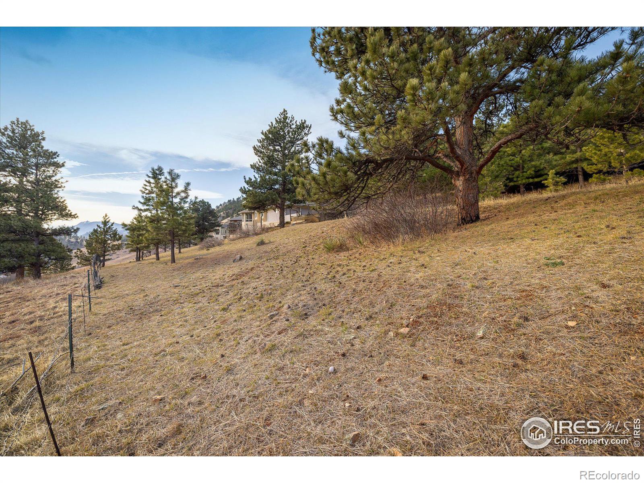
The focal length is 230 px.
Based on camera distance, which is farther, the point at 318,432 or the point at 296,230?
the point at 296,230

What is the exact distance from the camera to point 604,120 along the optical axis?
169 inches

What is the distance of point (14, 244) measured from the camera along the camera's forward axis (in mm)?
14125

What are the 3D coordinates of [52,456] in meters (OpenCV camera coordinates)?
(-2.17, 1.73, 1.88)

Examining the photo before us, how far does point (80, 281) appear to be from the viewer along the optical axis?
11.0 m

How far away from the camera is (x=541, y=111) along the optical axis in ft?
14.6

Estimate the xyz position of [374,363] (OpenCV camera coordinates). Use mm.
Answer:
(560, 1298, 2480)

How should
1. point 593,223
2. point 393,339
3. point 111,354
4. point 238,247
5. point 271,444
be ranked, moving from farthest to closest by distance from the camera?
point 238,247, point 593,223, point 111,354, point 393,339, point 271,444

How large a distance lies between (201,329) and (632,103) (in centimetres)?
860

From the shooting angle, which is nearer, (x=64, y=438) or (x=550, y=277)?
(x=64, y=438)

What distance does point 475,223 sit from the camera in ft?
22.6

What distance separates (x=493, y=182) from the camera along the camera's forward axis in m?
13.8

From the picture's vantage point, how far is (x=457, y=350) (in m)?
2.41

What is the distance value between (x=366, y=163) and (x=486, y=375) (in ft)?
15.9

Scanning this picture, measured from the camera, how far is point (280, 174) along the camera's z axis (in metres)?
20.4

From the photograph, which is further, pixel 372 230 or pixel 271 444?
pixel 372 230

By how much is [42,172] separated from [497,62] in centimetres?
2544

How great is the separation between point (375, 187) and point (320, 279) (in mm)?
3141

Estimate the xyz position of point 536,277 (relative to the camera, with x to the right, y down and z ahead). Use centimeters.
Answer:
(295, 50, 321)

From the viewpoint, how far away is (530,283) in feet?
10.2

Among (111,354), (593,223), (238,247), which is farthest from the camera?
(238,247)

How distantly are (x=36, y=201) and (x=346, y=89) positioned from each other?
842 inches

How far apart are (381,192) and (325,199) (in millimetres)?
2035
